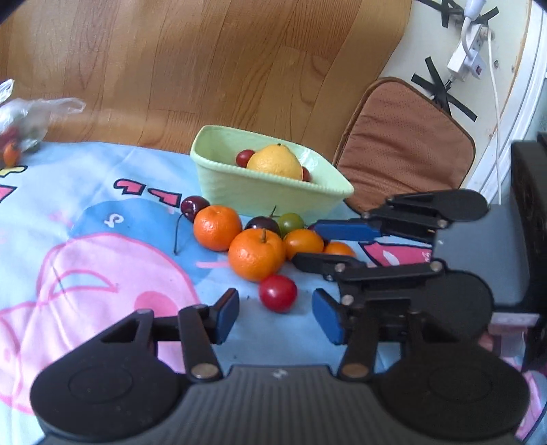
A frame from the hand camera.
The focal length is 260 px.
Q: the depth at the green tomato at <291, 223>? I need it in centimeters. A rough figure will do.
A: 22 cm
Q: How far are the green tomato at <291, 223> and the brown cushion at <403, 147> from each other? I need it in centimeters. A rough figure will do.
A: 35 cm
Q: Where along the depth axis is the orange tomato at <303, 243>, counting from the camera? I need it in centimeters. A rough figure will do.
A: 20 cm
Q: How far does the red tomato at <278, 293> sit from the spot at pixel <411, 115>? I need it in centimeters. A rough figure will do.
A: 43 cm
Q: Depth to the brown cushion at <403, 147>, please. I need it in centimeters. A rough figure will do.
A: 43 cm
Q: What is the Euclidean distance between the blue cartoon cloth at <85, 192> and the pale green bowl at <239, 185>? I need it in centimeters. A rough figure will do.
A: 16 cm
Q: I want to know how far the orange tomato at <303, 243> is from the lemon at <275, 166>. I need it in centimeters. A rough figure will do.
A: 11 cm
